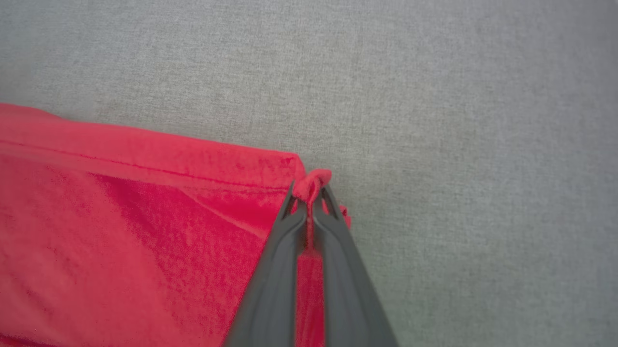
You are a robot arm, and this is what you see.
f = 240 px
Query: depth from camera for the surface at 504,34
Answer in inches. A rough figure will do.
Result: roughly 7 inches
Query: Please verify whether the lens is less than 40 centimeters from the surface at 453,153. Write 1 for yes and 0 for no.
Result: 1
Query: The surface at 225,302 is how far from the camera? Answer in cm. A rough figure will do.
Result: roughly 14 centimeters
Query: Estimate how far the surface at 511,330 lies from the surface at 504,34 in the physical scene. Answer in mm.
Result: roughly 208 millimeters
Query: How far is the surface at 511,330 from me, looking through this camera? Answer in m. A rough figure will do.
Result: roughly 0.13 meters
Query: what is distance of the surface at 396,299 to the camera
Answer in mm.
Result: roughly 137 millimeters
